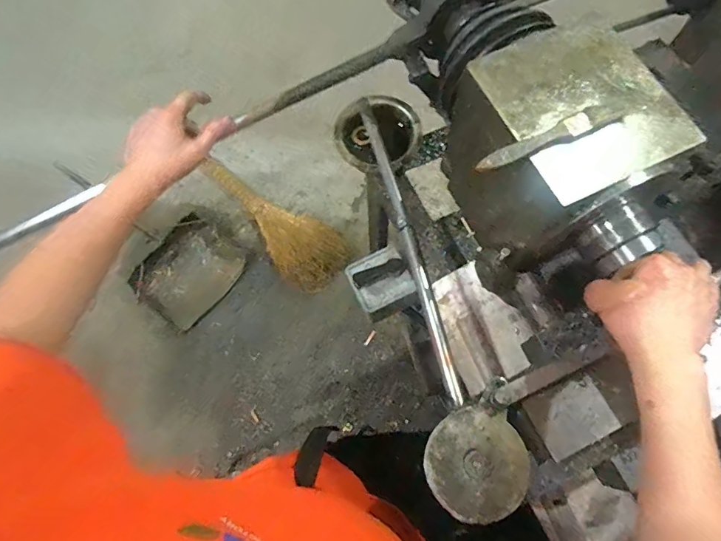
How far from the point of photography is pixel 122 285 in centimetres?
139.1

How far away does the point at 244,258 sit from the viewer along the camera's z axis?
1493mm

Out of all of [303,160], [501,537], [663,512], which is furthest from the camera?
[303,160]

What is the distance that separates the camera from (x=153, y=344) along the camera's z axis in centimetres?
137.7

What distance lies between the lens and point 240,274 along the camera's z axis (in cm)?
147.9

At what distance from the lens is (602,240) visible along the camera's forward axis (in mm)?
431

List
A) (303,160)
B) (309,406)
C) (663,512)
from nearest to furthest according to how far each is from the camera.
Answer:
(663,512) < (309,406) < (303,160)

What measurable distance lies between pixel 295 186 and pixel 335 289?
17.18 inches

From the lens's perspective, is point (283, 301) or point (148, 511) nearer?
point (148, 511)

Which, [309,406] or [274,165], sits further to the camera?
[274,165]

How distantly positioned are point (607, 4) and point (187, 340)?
1929 millimetres

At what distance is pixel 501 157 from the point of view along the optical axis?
1.307ft

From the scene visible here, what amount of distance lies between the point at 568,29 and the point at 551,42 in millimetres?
29

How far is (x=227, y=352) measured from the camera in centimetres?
139.1

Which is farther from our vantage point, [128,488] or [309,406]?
[309,406]

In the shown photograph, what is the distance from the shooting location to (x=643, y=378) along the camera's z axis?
334 mm

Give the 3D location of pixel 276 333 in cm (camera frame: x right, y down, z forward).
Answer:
(-25.8, 19.5, 140.9)

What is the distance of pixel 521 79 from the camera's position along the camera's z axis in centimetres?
42.6

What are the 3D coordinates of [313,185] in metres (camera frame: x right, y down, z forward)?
(-0.164, -0.301, 1.603)

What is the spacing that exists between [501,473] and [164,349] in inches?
47.02

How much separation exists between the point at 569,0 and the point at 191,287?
68.64 inches

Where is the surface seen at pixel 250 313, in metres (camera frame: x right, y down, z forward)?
(-0.343, 0.135, 1.421)

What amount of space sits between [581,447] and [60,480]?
17.18 inches
